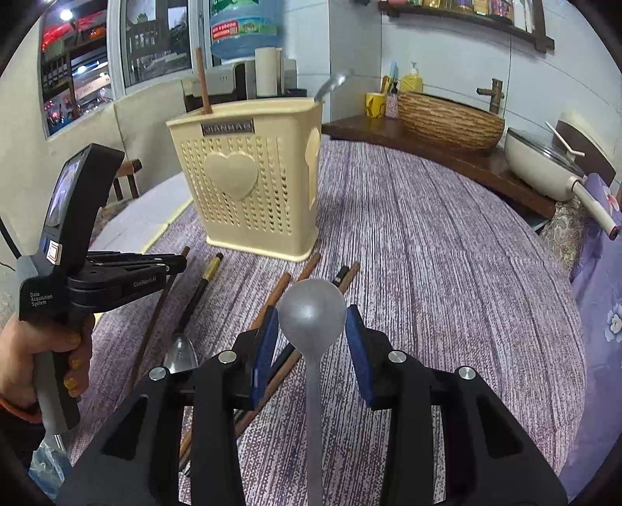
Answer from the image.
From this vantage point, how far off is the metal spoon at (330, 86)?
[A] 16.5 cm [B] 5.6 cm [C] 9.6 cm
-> A
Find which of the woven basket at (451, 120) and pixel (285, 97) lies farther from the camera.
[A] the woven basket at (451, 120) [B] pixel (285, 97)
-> B
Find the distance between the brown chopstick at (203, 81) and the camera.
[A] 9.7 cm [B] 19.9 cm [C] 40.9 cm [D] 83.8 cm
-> B
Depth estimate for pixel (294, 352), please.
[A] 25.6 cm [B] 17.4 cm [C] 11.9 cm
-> B
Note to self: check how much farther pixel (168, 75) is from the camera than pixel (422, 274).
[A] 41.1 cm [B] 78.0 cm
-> A
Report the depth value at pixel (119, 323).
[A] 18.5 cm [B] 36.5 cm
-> A
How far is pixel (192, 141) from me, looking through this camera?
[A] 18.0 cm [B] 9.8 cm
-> A
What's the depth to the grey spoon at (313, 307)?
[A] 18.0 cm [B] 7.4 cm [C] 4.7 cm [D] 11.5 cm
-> D
